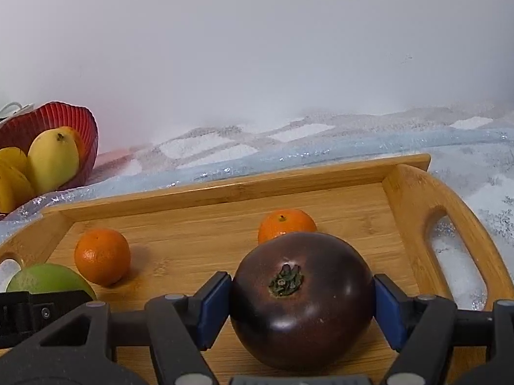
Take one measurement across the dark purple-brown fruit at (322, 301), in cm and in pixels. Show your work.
Actual size ≈ 5.4 cm
Edge pixels: (230, 301), (374, 301)
Apparent size = 374 - 230 = 144 px
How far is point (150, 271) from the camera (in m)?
0.236
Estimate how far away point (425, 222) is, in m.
0.218
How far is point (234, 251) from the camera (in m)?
0.244
